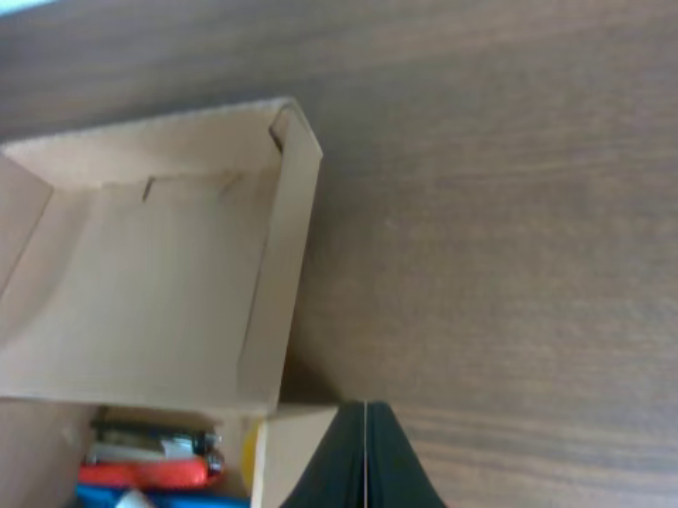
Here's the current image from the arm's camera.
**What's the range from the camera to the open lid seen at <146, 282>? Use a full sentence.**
The depth at the open lid seen at <146, 282> is 24.8 cm.

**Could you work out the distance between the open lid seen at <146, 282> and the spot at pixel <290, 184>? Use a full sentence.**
The Euclidean distance from the open lid seen at <146, 282> to the spot at pixel <290, 184> measures 9.6 cm.

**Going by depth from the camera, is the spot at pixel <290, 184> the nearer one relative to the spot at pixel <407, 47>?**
Yes.

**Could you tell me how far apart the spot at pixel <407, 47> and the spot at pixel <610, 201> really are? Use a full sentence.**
The straight-line distance between the spot at pixel <407, 47> and the spot at pixel <610, 201> is 17.8 cm.

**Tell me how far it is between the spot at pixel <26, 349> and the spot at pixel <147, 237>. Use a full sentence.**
A straight line from the spot at pixel <26, 349> to the spot at pixel <147, 237> would be 8.6 cm long.

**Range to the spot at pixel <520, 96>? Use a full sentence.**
The z-distance from the camera to the spot at pixel <520, 96> is 28.9 cm.

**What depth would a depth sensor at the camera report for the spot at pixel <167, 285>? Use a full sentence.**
The distance from the camera to the spot at pixel <167, 285> comes out to 24.2 cm.

